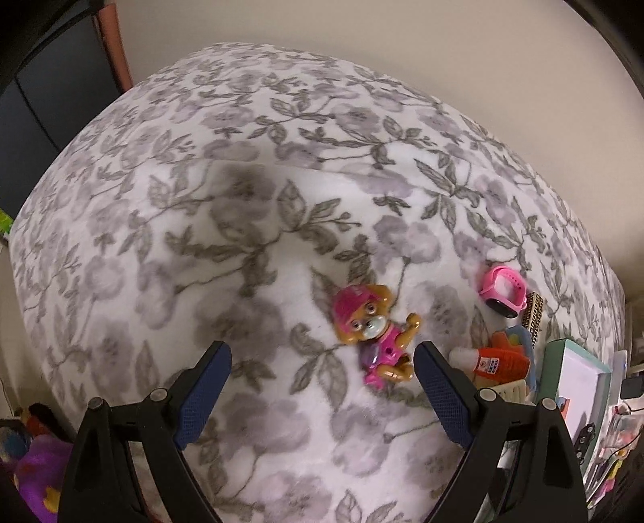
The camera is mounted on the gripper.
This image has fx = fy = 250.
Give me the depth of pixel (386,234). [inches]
8.4 in
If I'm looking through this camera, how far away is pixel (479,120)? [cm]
30.5 cm
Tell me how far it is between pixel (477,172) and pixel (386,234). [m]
0.178 m
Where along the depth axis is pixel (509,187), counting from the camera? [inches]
9.9 in
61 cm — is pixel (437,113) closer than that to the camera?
yep
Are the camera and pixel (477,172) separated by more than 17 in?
nope
